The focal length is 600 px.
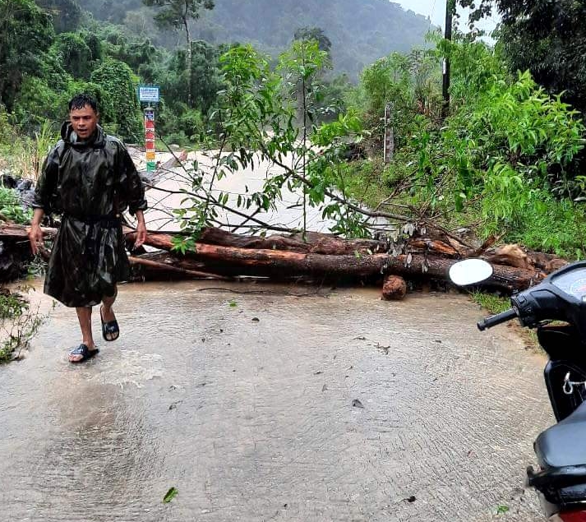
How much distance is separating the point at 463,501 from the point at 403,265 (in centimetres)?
321

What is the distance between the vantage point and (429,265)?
557 centimetres

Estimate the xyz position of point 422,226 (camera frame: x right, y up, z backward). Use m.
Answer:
(1.27, 0.34, -5.98)

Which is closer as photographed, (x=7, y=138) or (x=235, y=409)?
(x=235, y=409)

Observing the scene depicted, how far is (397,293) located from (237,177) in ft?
30.4

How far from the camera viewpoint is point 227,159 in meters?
5.56

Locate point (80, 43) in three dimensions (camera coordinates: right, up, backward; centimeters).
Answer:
(-1021, 1041, -2813)

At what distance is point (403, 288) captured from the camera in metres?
5.45

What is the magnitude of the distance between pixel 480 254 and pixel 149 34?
66.5 meters

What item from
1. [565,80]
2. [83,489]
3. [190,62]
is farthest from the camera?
[190,62]

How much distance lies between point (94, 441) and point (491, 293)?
376 cm

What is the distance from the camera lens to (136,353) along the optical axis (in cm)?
412

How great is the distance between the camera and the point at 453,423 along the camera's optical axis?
127 inches

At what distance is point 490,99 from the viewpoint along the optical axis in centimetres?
630

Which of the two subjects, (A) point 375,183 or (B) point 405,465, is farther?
(A) point 375,183

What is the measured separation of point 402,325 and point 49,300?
122 inches

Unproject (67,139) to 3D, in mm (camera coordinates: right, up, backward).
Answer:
(-1388, 750, -3634)

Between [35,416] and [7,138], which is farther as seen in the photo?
[7,138]

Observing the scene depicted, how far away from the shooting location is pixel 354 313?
5.11 meters

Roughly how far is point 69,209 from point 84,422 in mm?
1310

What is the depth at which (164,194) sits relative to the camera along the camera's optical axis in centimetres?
1200

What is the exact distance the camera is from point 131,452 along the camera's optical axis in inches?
115

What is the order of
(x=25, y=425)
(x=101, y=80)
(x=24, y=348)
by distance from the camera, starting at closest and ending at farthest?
(x=25, y=425), (x=24, y=348), (x=101, y=80)
